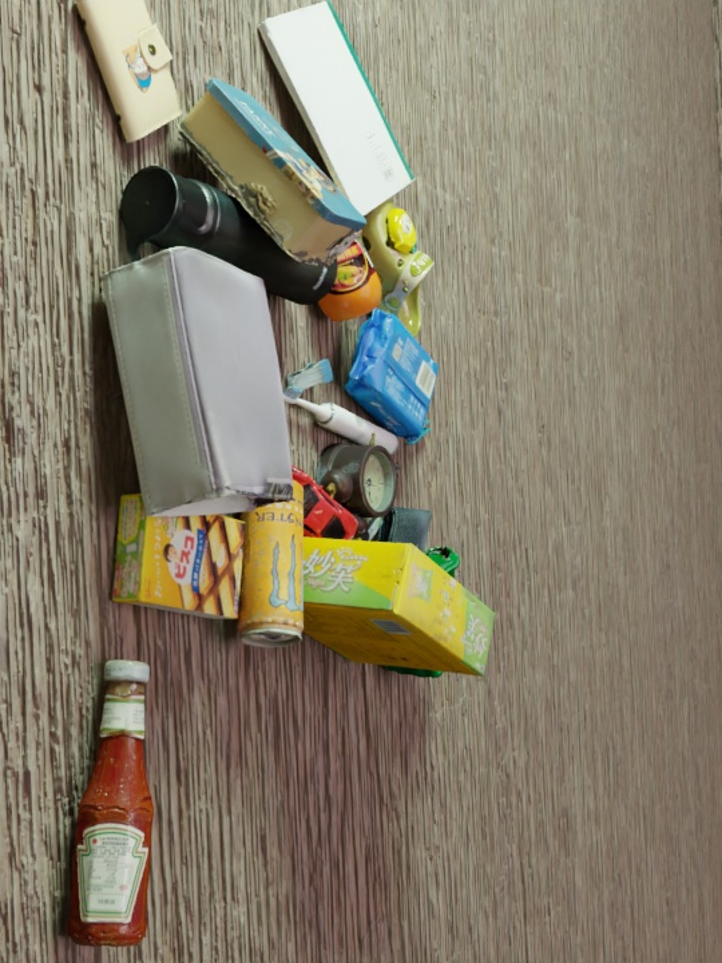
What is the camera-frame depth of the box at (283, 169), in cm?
105.8
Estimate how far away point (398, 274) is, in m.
1.31
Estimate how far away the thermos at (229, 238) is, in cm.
108.3
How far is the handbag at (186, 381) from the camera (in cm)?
98.6
